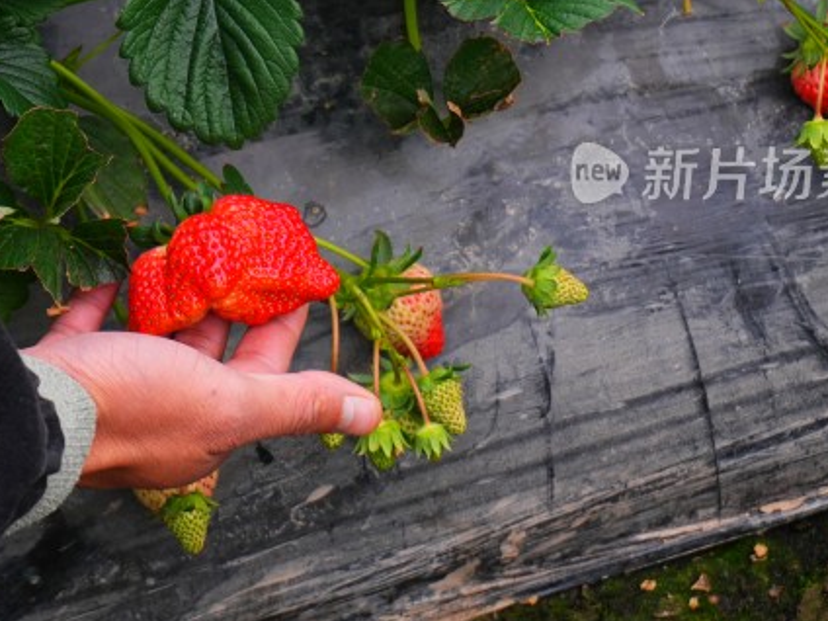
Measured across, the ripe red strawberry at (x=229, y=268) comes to 4.2 cm.
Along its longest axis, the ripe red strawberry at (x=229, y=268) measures 6.6 cm.
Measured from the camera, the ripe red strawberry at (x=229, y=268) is 79.0 cm away.
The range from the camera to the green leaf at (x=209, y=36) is 84.8 cm.
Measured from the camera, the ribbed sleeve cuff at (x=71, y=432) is 74.5 cm away.
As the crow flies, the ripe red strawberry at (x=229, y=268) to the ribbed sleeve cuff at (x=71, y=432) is 8.4 cm.
